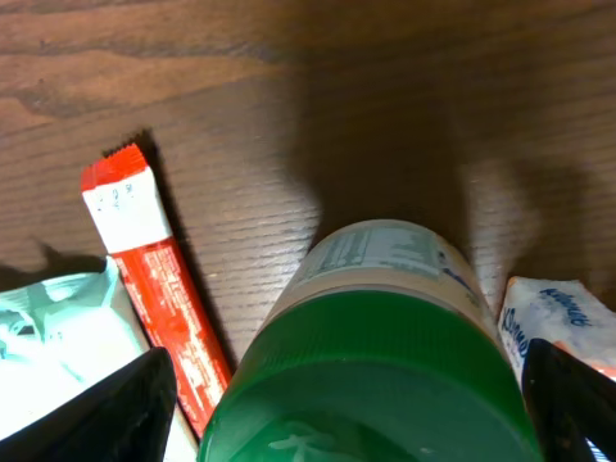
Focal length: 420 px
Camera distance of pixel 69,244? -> That's 7.0in.
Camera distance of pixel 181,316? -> That's 6.4in.
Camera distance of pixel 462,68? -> That's 5.0in.
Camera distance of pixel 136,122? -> That's 6.1in.
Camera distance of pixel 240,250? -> That's 6.3in.
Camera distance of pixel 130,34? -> That's 5.8in.
